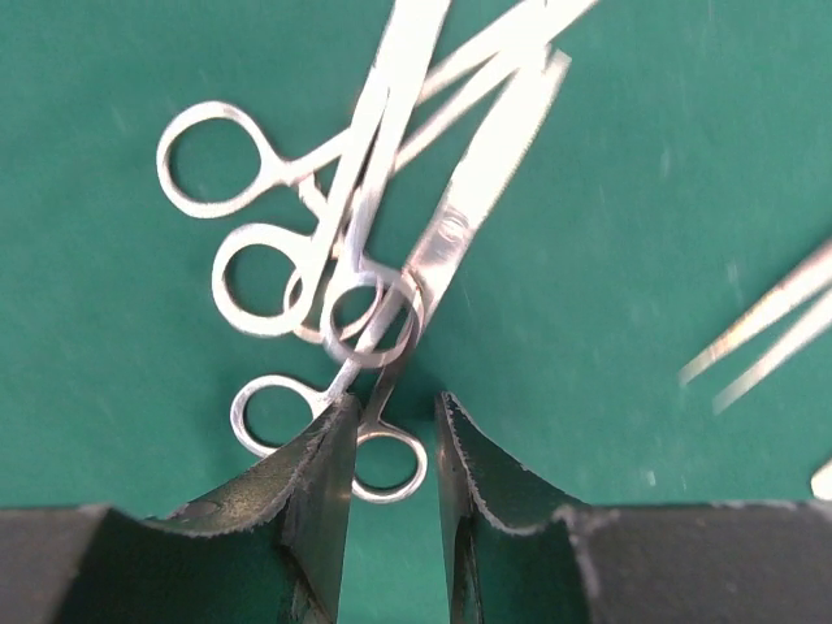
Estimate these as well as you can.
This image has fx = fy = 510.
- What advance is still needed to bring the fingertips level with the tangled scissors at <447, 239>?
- 1.0 inches
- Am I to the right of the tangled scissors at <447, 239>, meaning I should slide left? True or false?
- false
